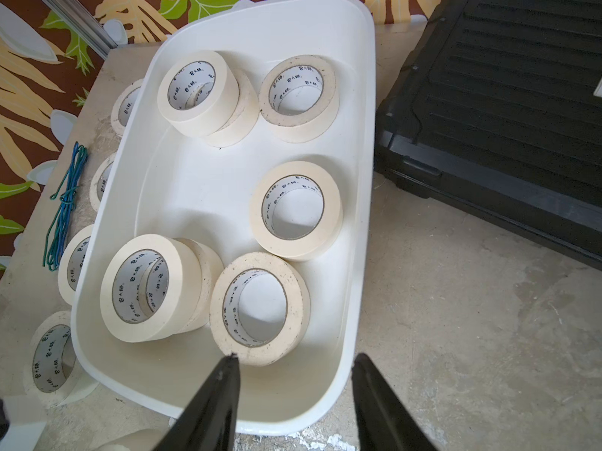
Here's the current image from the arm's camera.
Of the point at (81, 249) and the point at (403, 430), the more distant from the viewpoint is the point at (81, 249).
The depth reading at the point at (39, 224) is 47.4 centimetres.
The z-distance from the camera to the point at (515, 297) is 26.7 centimetres.
